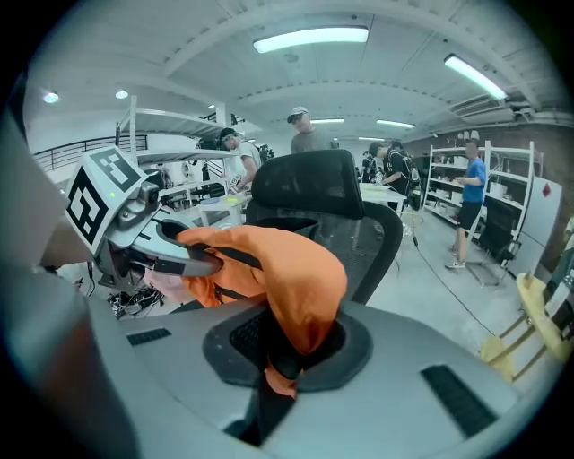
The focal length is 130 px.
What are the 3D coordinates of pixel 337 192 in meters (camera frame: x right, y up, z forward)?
(0.116, 0.080, 0.317)

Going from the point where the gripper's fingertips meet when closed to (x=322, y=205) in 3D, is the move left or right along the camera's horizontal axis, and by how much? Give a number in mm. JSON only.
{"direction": "right", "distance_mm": 96}

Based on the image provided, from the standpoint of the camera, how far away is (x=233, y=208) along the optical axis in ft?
4.67

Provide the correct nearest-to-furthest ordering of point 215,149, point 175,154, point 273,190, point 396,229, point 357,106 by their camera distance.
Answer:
point 396,229
point 273,190
point 175,154
point 215,149
point 357,106

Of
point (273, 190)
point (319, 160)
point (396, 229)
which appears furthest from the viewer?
point (273, 190)

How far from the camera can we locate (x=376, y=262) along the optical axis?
294 mm

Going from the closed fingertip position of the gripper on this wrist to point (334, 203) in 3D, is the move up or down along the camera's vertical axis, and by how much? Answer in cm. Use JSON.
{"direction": "up", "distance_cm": 10.7}

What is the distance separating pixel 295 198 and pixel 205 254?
0.32m

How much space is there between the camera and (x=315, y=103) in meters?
2.88

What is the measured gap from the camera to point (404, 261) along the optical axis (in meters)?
1.48

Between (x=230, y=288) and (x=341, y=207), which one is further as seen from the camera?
(x=341, y=207)

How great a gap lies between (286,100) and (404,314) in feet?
14.85

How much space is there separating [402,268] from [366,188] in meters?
1.20

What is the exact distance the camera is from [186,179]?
4.29m

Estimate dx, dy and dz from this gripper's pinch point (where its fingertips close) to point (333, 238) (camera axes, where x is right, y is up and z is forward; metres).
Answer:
(0.129, 0.013, 0.266)

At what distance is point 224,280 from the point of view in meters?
0.15

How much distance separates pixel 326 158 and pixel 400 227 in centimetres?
24.7

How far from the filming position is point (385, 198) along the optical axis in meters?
1.40

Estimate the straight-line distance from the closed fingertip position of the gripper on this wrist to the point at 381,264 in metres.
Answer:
0.29

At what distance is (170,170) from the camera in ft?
12.70

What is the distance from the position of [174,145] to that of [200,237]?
5339 millimetres

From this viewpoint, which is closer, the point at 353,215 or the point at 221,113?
the point at 353,215

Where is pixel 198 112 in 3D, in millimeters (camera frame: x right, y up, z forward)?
(-3789, 4650, 3947)

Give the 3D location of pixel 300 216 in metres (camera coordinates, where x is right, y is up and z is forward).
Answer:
(0.031, 0.027, 0.429)

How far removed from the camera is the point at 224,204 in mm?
1454

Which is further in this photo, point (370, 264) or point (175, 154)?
point (175, 154)

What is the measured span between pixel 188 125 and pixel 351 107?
4.00 meters
